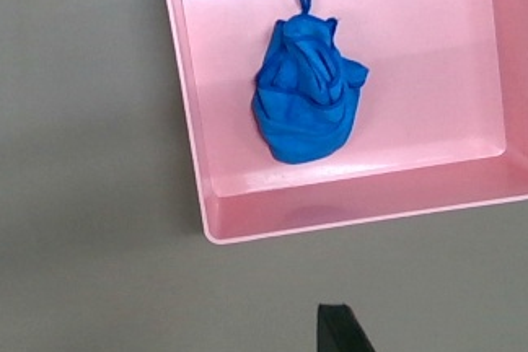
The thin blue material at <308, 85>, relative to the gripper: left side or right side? For the thin blue material at <308, 85>, it's right.
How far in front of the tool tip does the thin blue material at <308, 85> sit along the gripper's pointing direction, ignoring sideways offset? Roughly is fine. Around 42cm to go.
